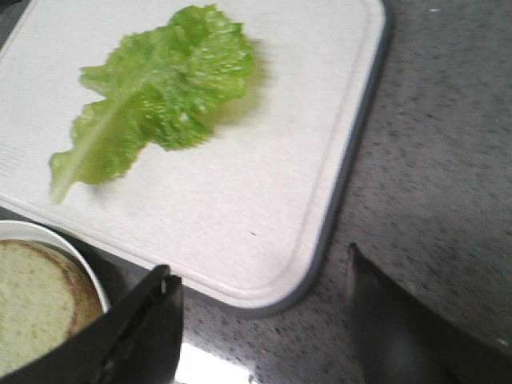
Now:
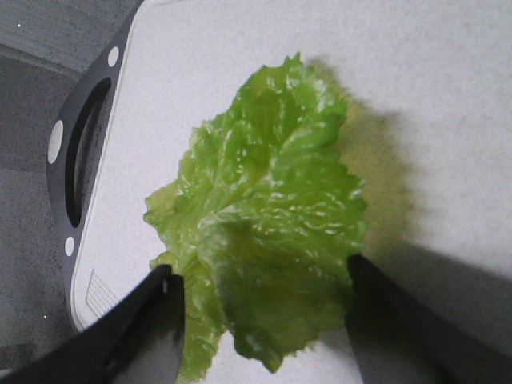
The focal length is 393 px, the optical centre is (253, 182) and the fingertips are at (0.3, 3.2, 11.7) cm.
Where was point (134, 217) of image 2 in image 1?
[47, 91]
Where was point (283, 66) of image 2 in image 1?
[204, 8]
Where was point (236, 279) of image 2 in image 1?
[181, 89]
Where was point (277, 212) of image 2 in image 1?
[202, 65]
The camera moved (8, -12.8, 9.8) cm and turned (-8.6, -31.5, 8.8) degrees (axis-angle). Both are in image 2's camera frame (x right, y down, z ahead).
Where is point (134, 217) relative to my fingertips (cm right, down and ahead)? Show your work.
In image 1: (47, 91)
Lens distortion: small
Without the rotation = (47, 91) rotated by (8.6, 31.5, -8.8) degrees = (261, 55)
Shift in y = 55 - 217 = -162 px
Pixels from centre = 55 - 182 = -127 px
Depth = (focal length · move down - pixels from centre · move ahead) / shift = (393 · (-12.8) - (-127) · 9.8) / (-162) = (-5030.4 - (-1244.6)) / (-162) = -3785.8 / (-162) = 23.4 cm
Right of the camera = (x - centre x) · depth / focal length = (134 - 253) · 23.4 / 393 = -7.1 cm
Down from the camera = (y - centre y) · depth / focal length = (217 - 182) · 23.4 / 393 = 2.1 cm
Offset = (right, down, depth) - fingertips = (-7.1, 2.1, 23.4) - (0.3, 3.2, 11.7) = (-7.4, -1.1, 11.7) cm
If I closed now, would that point be between the fingertips? no
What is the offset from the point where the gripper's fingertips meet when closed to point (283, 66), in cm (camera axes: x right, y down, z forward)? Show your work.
In image 1: (204, 8)
Lens distortion: small
Without the rotation = (204, 8) rotated by (8.6, 31.5, -8.8) degrees = (399, -92)
Shift in y = -92 - 66 = -158 px
Pixels from centre = -92 - 182 = -274 px
Depth = (focal length · move down - pixels from centre · move ahead) / shift = (393 · (-12.8) - (-274) · 9.8) / (-158) = (-5030.4 - (-2685.2)) / (-158) = -2345.2 / (-158) = 14.8 cm
Right of the camera = (x - centre x) · depth / focal length = (283 - 253) · 14.8 / 393 = 1.1 cm
Down from the camera = (y - centre y) · depth / focal length = (66 - 182) · 14.8 / 393 = -4.4 cm
Offset = (right, down, depth) - fingertips = (1.1, -4.4, 14.8) - (0.3, 3.2, 11.7) = (0.8, -7.6, 3.1) cm
If I closed now, would that point be between the fingertips? no
